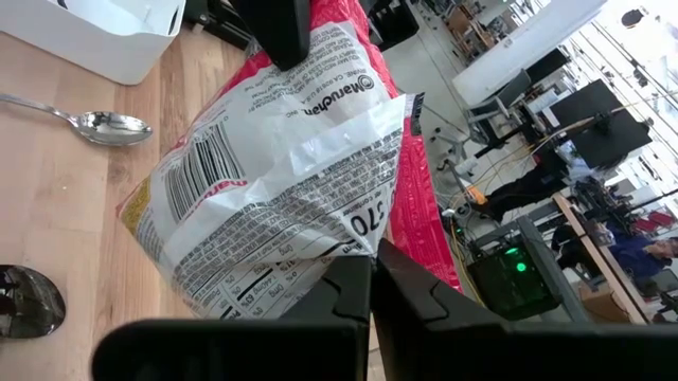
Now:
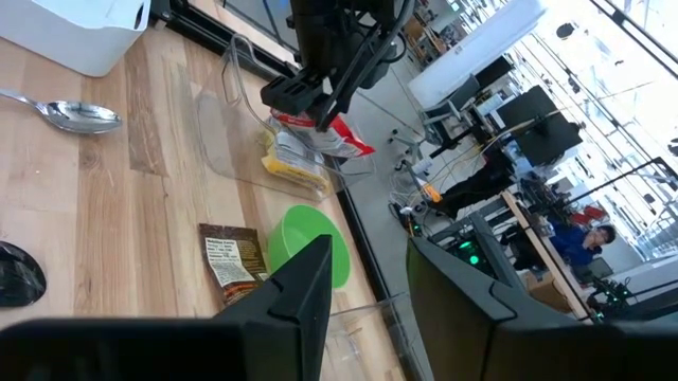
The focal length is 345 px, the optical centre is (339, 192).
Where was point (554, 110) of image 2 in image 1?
[618, 107]
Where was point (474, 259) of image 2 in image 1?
[521, 267]
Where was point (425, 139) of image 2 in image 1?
[470, 137]
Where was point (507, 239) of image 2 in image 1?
[559, 246]
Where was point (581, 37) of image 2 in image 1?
[651, 24]
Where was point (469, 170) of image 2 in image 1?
[518, 172]
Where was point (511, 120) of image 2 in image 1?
[566, 117]
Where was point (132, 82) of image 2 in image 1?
[167, 88]
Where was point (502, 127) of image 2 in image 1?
[556, 125]
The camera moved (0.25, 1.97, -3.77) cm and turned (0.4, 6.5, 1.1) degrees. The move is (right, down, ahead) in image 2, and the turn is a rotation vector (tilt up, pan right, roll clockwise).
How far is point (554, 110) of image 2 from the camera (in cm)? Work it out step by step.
In image 1: (618, 107)
Lens distortion: small
Without the rotation = (618, 107) rotated by (-0.4, -6.5, -1.1) degrees = (557, 112)
Parallax in x = 557 - 554 = 3 px, too small to triangulate
Estimated depth ≈ 294.8 cm
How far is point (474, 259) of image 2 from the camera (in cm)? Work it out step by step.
In image 1: (521, 267)
Lens distortion: small
Without the rotation = (521, 267) rotated by (-0.4, -6.5, -1.1) degrees = (475, 263)
Parallax in y = 263 - 259 = 4 px, too small to triangulate
Estimated depth ≈ 286.3 cm
